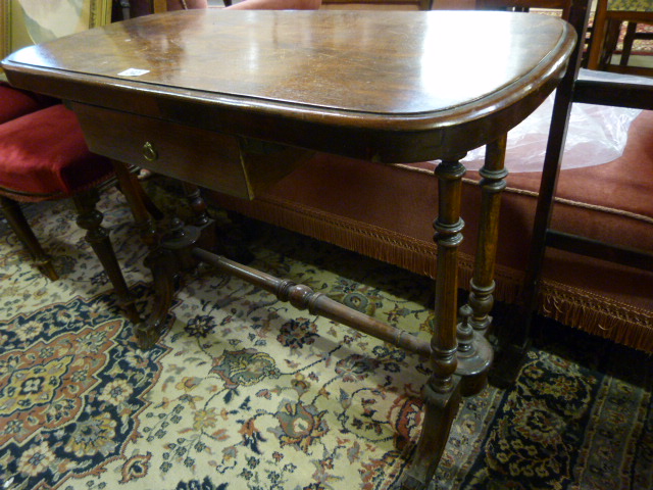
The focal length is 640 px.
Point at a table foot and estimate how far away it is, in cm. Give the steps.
Position in the image: (161, 296)
Opposite edges: (146, 349), (167, 250)
Size in pixels = sqrt((167 - 146)^2 + (349 - 250)^2) = 101 px
Actual size ≈ 25.6 cm
Distance = focal length * actual size / size in pixels = 640 * 25.6 / 101 = 162.2 cm
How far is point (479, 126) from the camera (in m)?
0.830
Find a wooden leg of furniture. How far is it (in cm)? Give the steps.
Position in the image: (483, 278)
Opposite edges: (468, 394), (499, 139)
Size in pixels = sqrt((499 - 468)^2 + (394 - 139)^2) = 257 px
Actual size ≈ 50.5 cm
Distance = focal length * actual size / size in pixels = 640 * 50.5 / 257 = 125.8 cm
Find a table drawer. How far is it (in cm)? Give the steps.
Position in the image: (188, 152)
Opposite edges: (82, 128), (288, 173)
Size in pixels = sqrt((288 - 82)^2 + (173 - 128)^2) = 211 px
Actual size ≈ 36.1 cm
Distance = focal length * actual size / size in pixels = 640 * 36.1 / 211 = 109.5 cm
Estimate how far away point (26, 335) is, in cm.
166.6
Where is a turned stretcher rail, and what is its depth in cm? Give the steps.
Position in the image: (316, 303)
Opposite edges: (194, 250), (429, 350)
Size in pixels = sqrt((429 - 194)^2 + (350 - 250)^2) = 255 px
Actual size ≈ 53.3 cm
Distance = focal length * actual size / size in pixels = 640 * 53.3 / 255 = 133.8 cm
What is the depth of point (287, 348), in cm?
153.3
